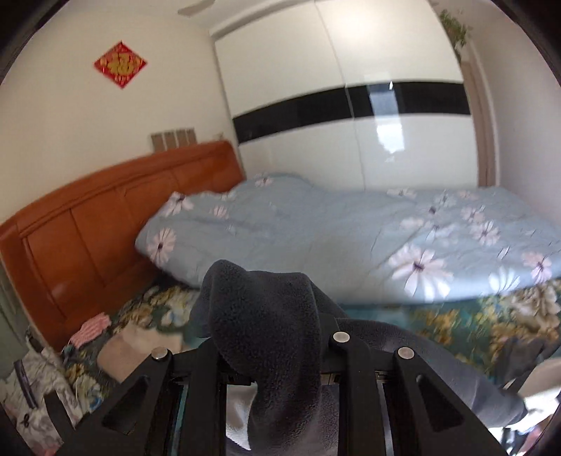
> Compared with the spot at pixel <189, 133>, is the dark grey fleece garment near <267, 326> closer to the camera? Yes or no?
Yes
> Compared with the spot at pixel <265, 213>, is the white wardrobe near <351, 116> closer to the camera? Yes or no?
No
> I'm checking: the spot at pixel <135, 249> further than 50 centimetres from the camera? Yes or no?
Yes
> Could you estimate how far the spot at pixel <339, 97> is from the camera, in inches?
52.7 inches
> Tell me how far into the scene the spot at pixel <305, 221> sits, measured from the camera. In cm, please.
103.9 centimetres
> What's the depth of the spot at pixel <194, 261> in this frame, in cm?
78.4 centimetres
